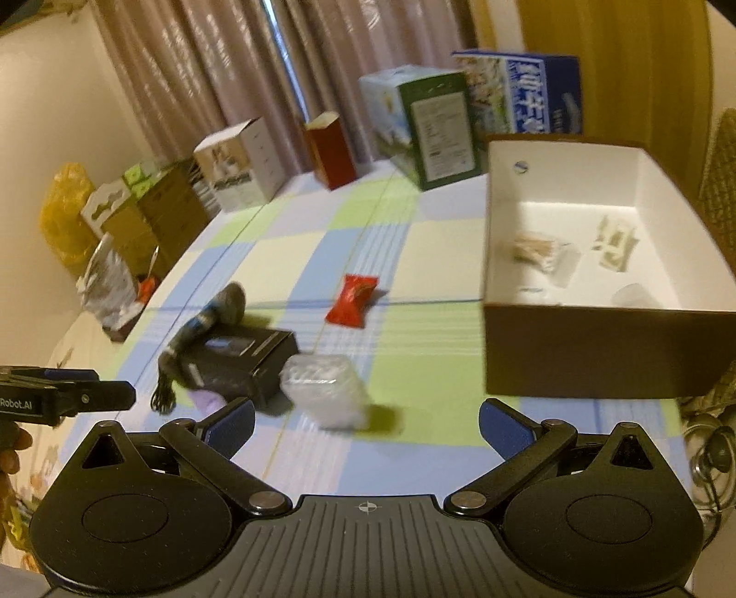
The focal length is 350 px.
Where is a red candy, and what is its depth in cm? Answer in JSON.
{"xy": [351, 301], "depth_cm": 39.4}
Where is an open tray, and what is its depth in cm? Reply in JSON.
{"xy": [501, 257], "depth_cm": 40.2}
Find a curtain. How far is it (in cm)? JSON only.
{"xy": [207, 83], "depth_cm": 125.4}
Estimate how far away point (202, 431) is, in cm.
8.8
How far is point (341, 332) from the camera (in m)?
0.40
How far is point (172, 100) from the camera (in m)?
1.37
